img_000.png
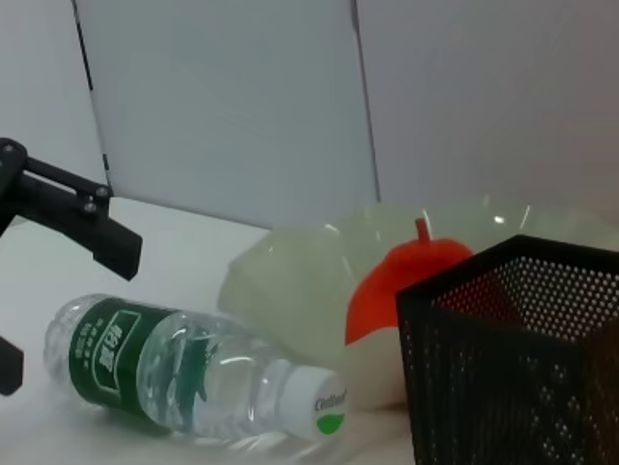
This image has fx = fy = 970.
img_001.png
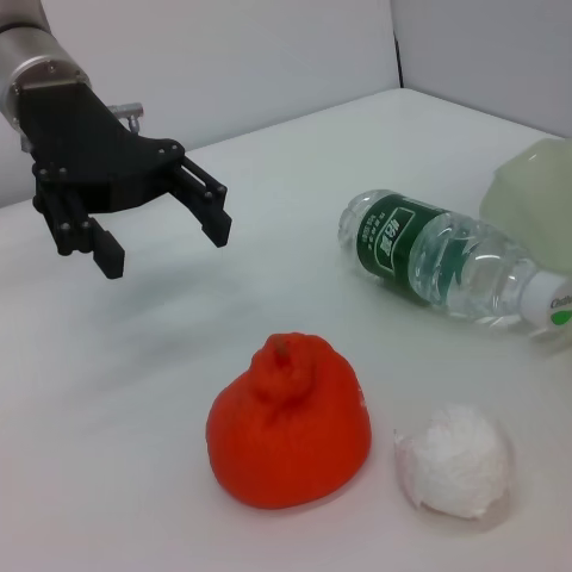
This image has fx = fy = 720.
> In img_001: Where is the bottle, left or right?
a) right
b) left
a) right
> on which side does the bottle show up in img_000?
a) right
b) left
b) left
